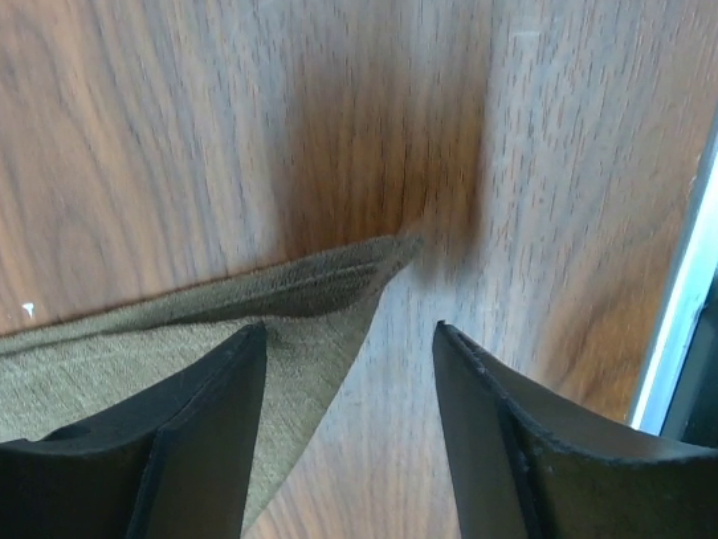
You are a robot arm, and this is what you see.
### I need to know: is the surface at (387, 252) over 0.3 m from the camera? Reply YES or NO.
NO.

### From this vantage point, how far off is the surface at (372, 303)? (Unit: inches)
6.3 in.

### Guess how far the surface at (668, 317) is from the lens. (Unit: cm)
16.1 cm.

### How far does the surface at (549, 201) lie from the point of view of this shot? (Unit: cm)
14.8 cm.

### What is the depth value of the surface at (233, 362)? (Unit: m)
0.112 m.

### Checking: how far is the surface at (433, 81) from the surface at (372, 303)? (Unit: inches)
2.6 in.

